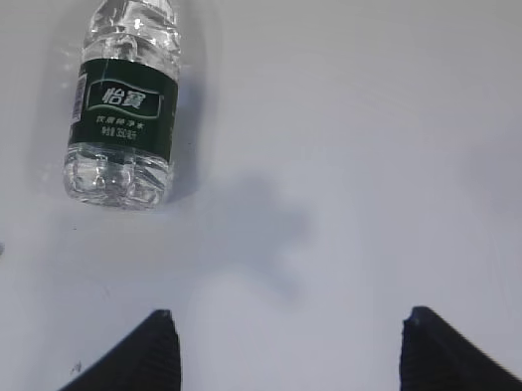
Lining my fingers up with the bottle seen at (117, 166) takes a sideways move of 10 cm left.
The approach-axis offset between the TCP and the bottle is 18 cm.
